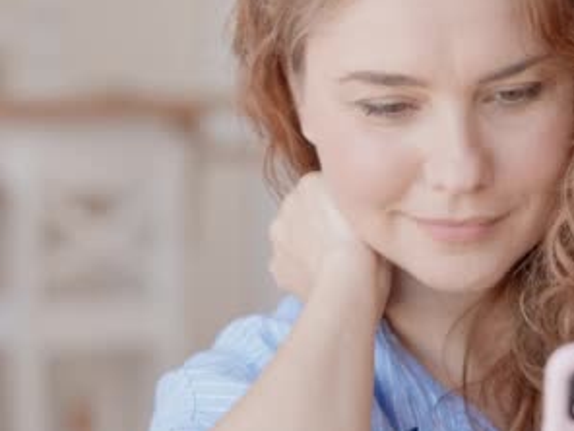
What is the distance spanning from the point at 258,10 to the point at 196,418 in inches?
11.7

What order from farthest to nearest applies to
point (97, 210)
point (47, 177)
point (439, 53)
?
point (97, 210) → point (47, 177) → point (439, 53)

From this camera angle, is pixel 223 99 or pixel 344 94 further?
pixel 223 99

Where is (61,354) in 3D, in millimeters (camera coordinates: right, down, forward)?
(-479, 294, 3851)

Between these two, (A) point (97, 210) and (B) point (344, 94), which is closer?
(B) point (344, 94)

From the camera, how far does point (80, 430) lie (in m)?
4.60

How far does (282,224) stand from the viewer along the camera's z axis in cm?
135

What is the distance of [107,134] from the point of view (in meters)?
3.84

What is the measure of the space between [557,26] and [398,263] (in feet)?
0.63

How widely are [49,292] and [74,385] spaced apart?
0.88m

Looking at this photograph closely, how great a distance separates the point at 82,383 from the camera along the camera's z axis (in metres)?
4.69

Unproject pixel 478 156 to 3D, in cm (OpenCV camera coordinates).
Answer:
(12, -4, 112)

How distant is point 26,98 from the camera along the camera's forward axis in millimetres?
4005

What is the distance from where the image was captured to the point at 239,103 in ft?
4.46

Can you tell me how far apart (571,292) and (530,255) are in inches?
2.4

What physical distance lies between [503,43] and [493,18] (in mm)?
18

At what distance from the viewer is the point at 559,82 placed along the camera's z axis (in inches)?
46.1

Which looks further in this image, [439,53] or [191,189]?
[191,189]

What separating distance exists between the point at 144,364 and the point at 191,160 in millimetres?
605

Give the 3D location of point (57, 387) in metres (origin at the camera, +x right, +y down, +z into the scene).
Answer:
(-0.59, 0.44, 4.67)

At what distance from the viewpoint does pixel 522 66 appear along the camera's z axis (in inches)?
44.8

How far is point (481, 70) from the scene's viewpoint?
3.67ft

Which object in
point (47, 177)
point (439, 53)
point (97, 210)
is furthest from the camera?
point (97, 210)
